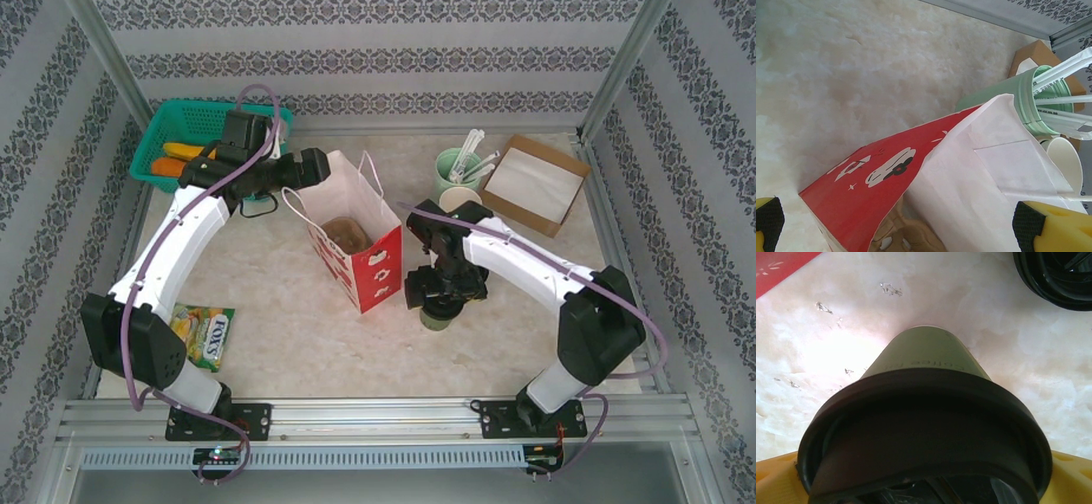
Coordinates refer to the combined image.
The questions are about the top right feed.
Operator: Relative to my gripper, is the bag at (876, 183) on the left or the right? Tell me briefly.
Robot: left
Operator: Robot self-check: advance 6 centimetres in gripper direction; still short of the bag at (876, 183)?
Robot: No.
